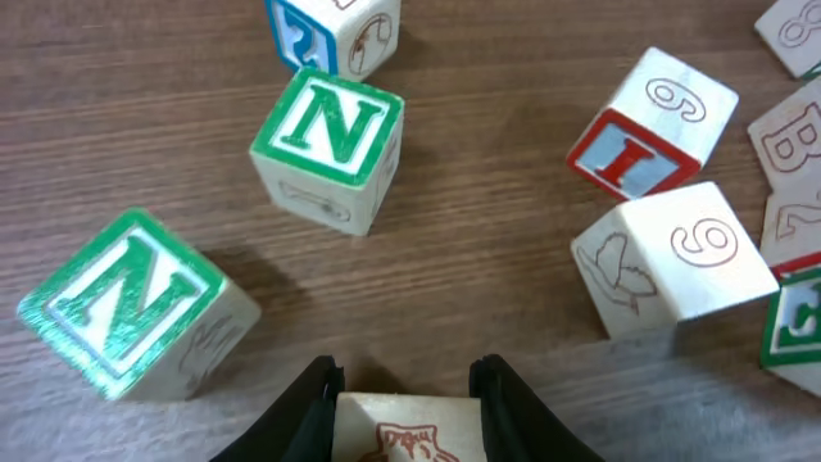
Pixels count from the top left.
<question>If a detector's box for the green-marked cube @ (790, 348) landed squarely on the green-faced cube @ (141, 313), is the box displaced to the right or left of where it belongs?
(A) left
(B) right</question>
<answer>(A)</answer>
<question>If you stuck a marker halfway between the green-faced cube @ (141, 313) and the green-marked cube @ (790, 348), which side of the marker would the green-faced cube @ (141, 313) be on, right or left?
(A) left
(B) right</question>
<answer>(A)</answer>
